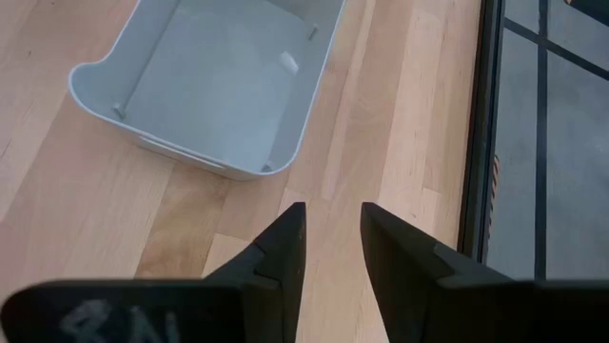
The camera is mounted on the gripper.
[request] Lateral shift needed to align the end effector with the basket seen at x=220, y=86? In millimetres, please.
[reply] left: 85 millimetres
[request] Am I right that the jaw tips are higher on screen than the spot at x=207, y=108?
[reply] no
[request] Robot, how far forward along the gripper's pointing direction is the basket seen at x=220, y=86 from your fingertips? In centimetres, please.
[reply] ~19.0 centimetres
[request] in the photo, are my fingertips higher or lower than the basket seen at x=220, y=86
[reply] lower
